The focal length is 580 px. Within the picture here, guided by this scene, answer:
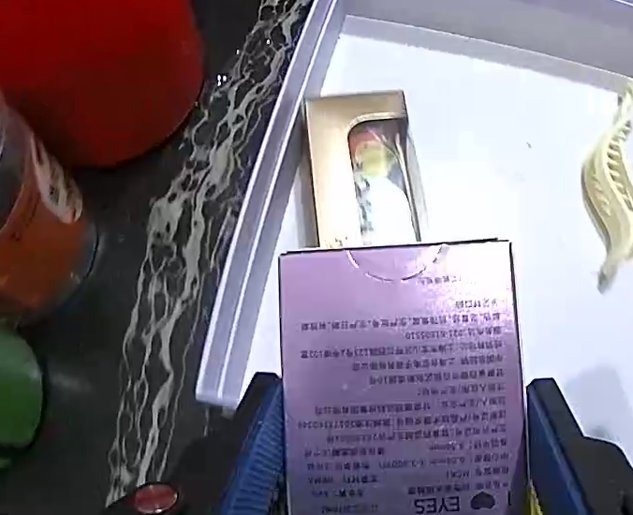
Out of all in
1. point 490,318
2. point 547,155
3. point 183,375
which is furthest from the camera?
point 547,155

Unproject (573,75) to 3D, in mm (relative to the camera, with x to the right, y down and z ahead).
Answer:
(141, -102, 285)

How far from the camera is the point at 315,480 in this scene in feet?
0.36

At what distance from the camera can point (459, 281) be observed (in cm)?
11.5

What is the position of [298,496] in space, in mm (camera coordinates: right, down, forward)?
(-5, 49, 110)

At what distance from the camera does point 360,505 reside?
0.11 metres

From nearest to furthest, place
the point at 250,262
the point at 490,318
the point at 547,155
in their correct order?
1. the point at 490,318
2. the point at 250,262
3. the point at 547,155

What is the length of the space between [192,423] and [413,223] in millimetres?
128

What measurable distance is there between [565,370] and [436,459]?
0.15 m

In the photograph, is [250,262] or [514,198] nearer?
[250,262]

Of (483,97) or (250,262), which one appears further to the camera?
(483,97)

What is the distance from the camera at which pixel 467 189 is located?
265 mm

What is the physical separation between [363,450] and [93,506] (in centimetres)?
18.1

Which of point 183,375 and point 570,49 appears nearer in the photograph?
point 183,375

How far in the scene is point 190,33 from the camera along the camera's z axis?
10.31 inches

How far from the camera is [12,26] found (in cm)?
17.8

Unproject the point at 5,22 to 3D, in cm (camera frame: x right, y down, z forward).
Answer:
(-11.6, -8.2, 17.5)

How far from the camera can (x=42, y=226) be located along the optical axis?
219 mm

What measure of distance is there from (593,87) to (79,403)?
0.31m

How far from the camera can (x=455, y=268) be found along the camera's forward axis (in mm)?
116

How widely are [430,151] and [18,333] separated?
0.22m

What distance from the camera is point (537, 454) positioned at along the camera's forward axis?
0.10 m

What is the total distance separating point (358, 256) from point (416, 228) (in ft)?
0.35
